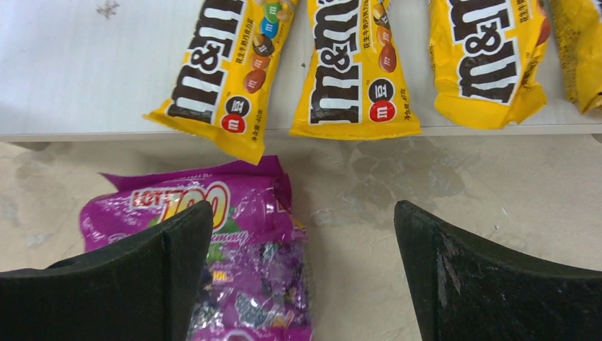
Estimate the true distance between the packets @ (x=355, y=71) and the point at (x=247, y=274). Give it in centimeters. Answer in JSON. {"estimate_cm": 12.7}
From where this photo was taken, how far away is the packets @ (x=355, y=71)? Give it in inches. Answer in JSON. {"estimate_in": 6.2}
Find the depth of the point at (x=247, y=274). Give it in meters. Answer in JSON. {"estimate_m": 0.178}
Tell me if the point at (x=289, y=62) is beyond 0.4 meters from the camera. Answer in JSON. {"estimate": false}
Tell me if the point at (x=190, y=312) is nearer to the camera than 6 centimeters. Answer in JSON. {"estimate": false}
